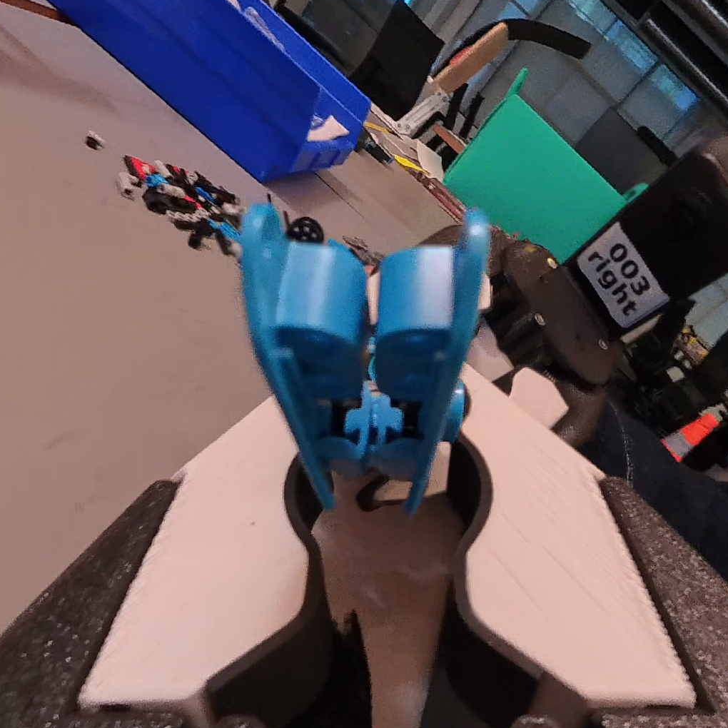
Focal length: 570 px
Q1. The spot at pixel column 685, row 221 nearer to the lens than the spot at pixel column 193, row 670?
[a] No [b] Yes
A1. [a]

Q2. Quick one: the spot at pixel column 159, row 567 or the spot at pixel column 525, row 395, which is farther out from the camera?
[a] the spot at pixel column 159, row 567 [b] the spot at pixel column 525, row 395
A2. [b]

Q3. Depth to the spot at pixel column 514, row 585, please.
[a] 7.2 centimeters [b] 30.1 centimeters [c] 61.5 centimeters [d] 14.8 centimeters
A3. [a]

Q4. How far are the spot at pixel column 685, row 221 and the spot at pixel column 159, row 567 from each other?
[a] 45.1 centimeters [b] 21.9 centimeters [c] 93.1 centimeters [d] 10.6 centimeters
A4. [b]

